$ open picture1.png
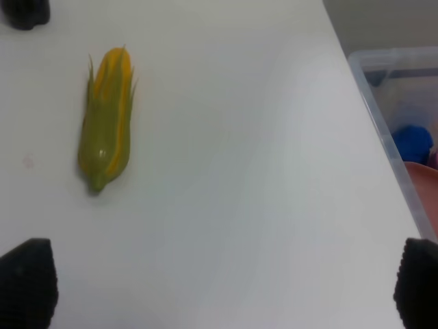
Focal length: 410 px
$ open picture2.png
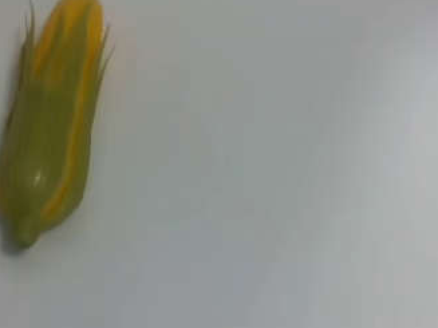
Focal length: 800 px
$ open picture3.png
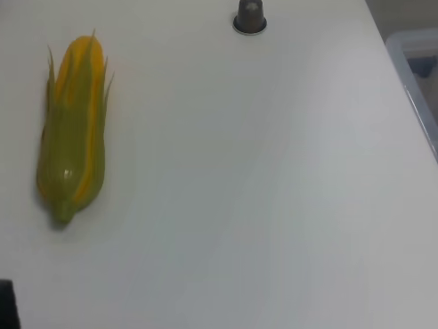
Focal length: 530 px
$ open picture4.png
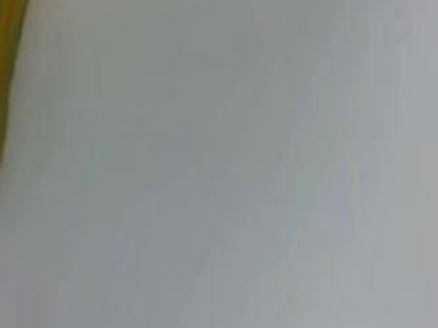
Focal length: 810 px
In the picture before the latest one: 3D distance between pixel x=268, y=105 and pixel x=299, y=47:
8.7 cm.
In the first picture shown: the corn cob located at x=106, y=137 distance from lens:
41.4 cm.
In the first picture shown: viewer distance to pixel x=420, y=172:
59.5 cm.
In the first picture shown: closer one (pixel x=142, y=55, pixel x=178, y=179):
Pixel x=178, y=179.
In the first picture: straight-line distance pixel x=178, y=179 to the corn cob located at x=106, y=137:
8.5 cm.
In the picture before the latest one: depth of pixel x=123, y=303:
38.5 cm.
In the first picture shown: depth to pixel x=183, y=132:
47.5 cm.
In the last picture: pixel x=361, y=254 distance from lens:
48.5 cm.
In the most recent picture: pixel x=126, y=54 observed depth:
47.9 cm.
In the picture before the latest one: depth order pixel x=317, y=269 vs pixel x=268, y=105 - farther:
Pixel x=268, y=105.
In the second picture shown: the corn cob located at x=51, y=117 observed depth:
46.5 cm.
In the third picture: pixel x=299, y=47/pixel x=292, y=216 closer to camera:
Pixel x=292, y=216.
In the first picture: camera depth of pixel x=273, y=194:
43.0 cm.
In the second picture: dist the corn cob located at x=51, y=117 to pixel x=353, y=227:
18.9 cm.
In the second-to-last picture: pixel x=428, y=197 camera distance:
43.8 cm.
